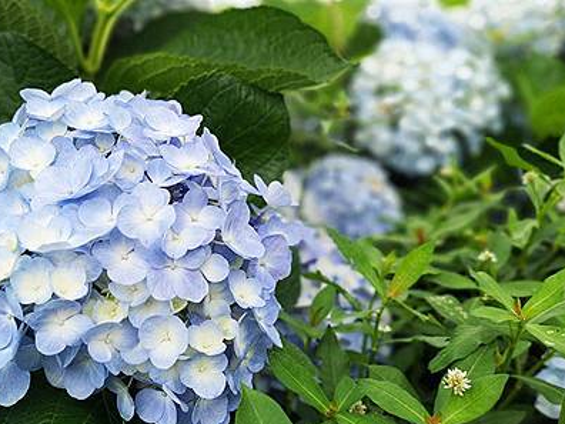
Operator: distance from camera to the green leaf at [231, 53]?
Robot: Around 0.998 metres
